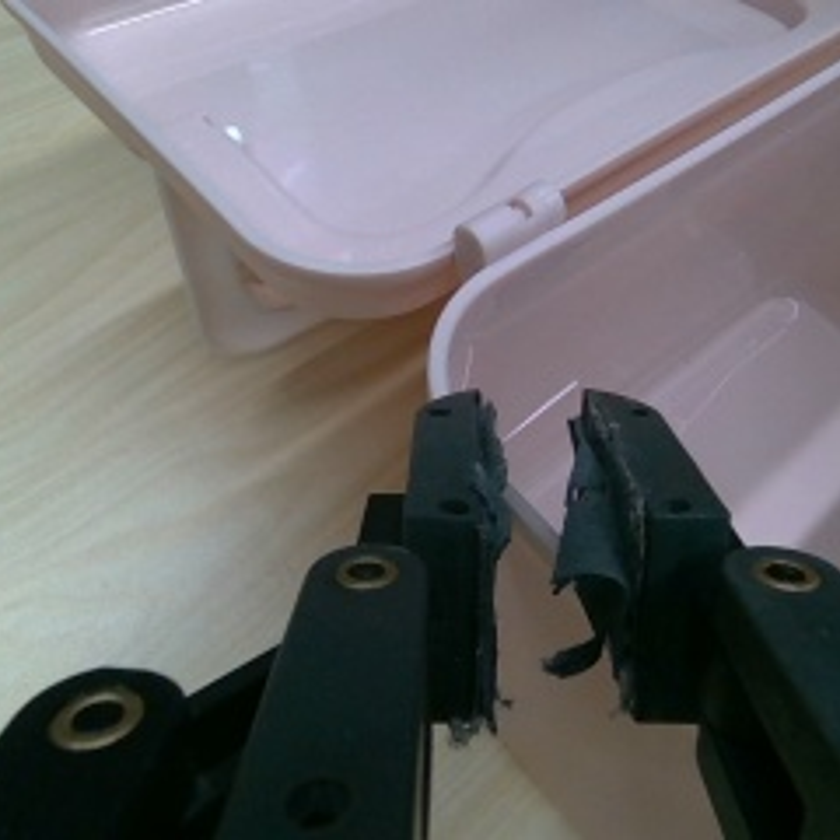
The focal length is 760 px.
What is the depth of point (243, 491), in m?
0.24
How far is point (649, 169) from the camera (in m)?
0.17
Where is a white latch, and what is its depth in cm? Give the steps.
Pixel: (512, 222)
Endpoints: (455, 256), (562, 195)
Size in the image = sqrt((562 - 455)^2 + (256 - 195)^2) = 123 px
True size ≈ 2.2 cm
Distance from the camera = focal length * true size / size in the image = 760 * 2.2 / 123 = 13.6 cm
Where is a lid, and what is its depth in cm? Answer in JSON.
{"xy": [351, 120], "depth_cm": 19.3}
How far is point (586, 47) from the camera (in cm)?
22.1
